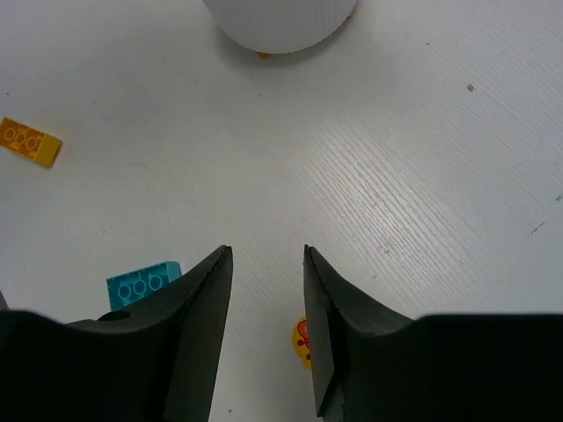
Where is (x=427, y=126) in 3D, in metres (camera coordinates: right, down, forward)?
(0.125, -0.077, 0.294)

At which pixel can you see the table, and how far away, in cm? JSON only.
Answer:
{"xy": [268, 252], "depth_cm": 30.7}

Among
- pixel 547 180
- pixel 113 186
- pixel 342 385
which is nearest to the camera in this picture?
pixel 342 385

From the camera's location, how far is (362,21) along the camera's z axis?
12.61 inches

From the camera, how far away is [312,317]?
112mm

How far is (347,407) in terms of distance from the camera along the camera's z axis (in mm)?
70

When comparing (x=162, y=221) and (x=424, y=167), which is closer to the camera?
(x=424, y=167)

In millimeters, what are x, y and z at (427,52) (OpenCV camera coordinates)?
(130, -146, 303)

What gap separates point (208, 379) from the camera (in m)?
0.106

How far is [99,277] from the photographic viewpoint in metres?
0.341

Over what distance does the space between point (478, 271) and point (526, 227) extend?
0.164ft

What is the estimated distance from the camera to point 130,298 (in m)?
0.308

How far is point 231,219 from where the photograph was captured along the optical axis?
12.58 inches

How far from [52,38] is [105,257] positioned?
0.899 feet

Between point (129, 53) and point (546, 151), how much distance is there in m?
0.411

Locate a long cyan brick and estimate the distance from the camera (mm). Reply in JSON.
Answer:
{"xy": [142, 282], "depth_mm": 308}

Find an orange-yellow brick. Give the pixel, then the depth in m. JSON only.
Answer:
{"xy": [29, 143], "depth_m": 0.361}

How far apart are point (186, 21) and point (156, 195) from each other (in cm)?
19.0

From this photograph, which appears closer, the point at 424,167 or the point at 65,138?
the point at 424,167

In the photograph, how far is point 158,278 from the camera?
0.999ft
